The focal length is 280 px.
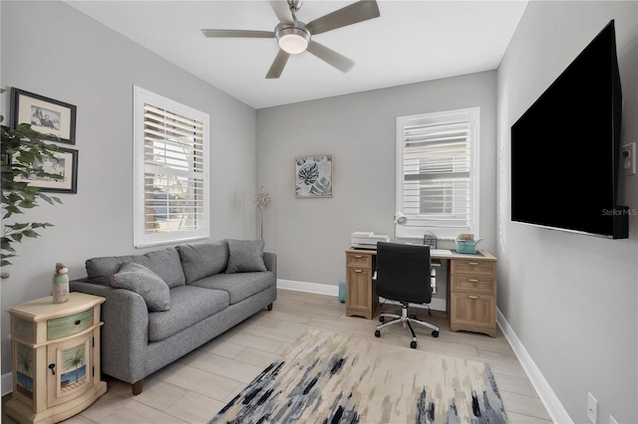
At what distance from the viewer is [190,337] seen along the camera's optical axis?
2309 mm

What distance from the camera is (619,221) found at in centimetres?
107

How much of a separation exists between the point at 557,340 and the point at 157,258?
326 cm

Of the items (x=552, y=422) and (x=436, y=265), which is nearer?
(x=552, y=422)

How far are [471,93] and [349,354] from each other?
10.8 ft

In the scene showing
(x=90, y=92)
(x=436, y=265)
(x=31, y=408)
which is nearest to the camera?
(x=31, y=408)

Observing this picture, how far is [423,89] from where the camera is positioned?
3643 mm

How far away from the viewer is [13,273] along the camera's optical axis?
196 cm

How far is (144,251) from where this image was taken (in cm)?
295

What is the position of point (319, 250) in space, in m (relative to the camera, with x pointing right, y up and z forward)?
(0.01, -0.58, 4.22)

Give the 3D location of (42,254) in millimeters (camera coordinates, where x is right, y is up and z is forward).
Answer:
(-2112, -323, 2129)

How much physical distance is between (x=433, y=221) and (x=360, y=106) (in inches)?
74.5

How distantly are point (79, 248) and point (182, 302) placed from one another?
998 millimetres

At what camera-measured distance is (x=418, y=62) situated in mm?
3150

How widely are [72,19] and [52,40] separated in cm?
28

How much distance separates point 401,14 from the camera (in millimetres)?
2373

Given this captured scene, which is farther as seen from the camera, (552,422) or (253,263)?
(253,263)

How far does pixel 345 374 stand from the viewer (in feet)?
7.09

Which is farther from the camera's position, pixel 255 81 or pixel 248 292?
pixel 255 81

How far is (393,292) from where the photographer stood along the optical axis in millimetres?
2744

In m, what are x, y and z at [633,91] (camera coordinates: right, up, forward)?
(1.27, 0.49, 1.12)

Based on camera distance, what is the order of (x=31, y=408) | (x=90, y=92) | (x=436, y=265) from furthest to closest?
(x=436, y=265) → (x=90, y=92) → (x=31, y=408)

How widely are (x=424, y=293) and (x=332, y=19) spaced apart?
7.88 ft
